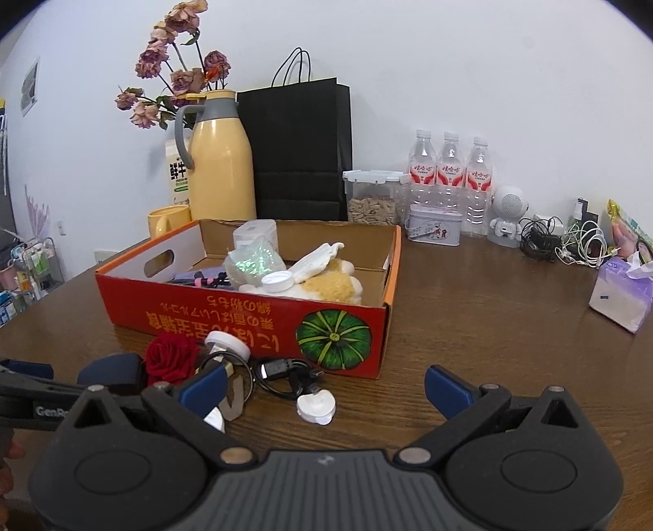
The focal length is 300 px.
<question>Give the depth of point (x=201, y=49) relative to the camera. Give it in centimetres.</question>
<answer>61.7 centimetres.</answer>
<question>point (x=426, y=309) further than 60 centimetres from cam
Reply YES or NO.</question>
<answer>NO.</answer>
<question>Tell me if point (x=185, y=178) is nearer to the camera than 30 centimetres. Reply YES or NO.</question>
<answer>NO.</answer>
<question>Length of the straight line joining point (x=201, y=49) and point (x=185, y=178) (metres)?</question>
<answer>0.442 metres.</answer>
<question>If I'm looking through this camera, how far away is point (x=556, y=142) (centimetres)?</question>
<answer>49.0 centimetres.</answer>
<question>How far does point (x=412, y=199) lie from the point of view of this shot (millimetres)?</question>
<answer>617 millimetres.</answer>
